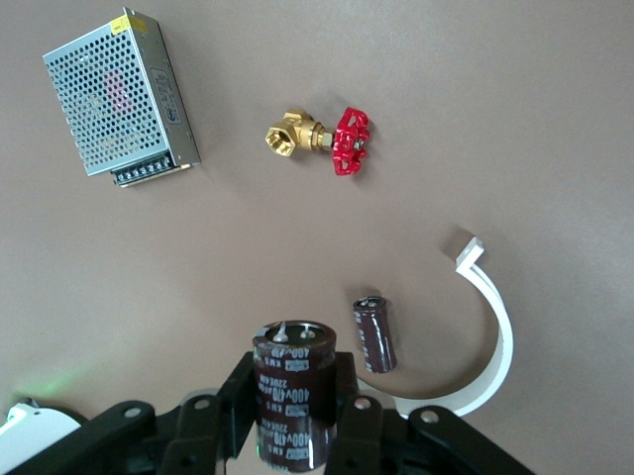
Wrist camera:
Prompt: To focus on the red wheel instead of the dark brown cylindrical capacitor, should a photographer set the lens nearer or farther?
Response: farther

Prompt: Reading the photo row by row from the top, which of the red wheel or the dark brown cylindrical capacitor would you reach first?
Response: the red wheel

